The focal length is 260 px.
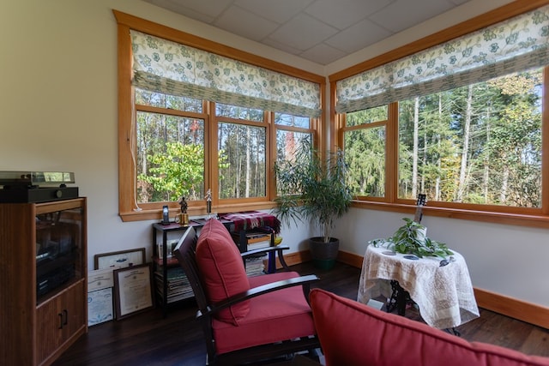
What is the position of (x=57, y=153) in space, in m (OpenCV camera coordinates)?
(-1.77, -0.24, 2.13)

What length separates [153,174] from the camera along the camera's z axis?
8.61ft

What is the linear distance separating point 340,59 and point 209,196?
267cm

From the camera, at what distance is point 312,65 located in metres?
3.80

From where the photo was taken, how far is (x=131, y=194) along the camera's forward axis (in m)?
2.45

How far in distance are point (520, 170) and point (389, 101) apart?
1455 millimetres

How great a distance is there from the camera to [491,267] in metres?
2.42

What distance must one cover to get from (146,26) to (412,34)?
9.17ft

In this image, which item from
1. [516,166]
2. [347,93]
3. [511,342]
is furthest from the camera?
[347,93]

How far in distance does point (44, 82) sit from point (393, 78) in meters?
3.45

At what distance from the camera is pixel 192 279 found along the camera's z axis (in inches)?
54.7

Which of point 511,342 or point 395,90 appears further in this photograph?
point 395,90

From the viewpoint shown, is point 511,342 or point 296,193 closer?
point 511,342

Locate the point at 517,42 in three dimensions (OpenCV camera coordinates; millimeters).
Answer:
(2096, -1212, 2250)

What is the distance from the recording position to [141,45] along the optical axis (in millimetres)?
2457

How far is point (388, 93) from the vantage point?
3.16 m

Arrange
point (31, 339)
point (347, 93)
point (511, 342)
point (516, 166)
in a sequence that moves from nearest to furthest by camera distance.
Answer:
1. point (31, 339)
2. point (511, 342)
3. point (516, 166)
4. point (347, 93)

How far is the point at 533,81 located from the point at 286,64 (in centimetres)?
253

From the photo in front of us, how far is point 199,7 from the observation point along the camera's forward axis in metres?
2.54

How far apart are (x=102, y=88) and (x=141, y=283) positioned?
1.78 meters

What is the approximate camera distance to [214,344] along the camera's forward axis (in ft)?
4.54

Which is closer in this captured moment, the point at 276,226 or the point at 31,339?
the point at 31,339

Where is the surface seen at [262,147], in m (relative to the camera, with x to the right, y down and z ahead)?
(-0.15, -0.47, 3.47)
